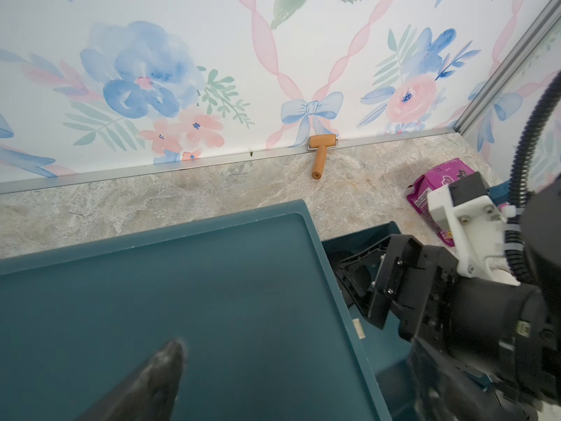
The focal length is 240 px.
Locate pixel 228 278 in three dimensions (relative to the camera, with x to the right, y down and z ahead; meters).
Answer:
(-0.032, 0.040, 0.150)

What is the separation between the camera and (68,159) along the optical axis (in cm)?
44.1

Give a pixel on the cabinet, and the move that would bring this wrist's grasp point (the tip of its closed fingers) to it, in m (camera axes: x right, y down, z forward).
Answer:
(183, 292), offset (-0.064, -0.006, 0.050)

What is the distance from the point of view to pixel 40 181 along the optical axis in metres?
0.43

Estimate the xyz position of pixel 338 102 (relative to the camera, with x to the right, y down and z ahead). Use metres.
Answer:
(0.130, -0.222, 0.514)

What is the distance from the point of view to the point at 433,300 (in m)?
0.15

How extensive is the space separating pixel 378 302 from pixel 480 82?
2.362ft

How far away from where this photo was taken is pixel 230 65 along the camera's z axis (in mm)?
401

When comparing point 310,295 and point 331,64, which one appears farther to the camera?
point 331,64

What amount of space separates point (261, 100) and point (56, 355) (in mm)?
437

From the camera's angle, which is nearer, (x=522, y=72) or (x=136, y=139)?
(x=136, y=139)

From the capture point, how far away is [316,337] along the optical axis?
136 mm

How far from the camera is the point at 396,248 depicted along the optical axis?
0.560 feet

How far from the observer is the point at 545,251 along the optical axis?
7.4 centimetres

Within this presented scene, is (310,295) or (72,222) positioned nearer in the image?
(310,295)

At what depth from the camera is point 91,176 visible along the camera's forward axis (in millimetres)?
449

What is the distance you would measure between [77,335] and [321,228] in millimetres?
356

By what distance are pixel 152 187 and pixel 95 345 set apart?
1.184 feet
